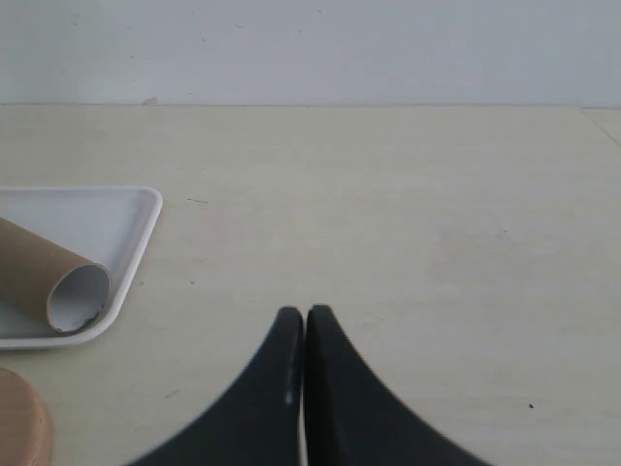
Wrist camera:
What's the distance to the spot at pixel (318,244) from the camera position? Depth: 42 cm.
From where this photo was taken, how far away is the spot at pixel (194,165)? Somewhere near 53 cm.
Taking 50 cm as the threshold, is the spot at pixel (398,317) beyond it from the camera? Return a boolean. False
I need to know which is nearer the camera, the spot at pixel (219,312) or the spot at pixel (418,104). That would be the spot at pixel (219,312).
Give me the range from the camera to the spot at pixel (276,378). That's 8 cm.
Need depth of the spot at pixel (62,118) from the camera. 64 cm from the camera.
